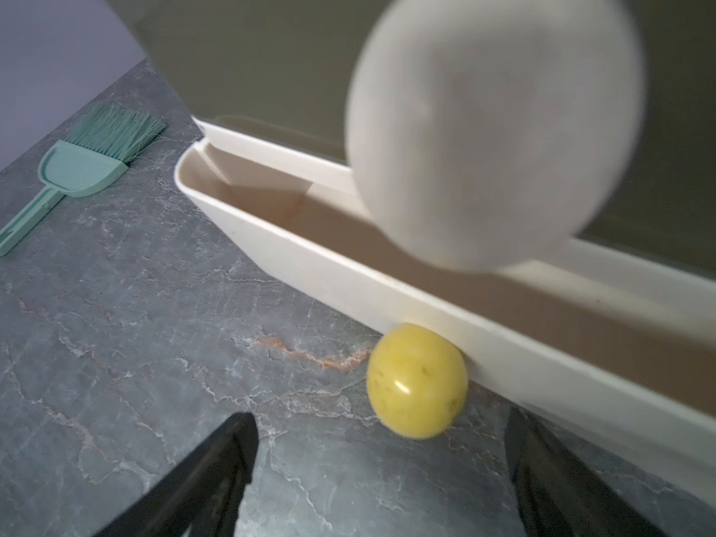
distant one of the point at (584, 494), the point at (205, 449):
point at (205, 449)
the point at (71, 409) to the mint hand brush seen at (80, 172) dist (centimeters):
24.7
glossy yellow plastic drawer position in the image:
Not visible.
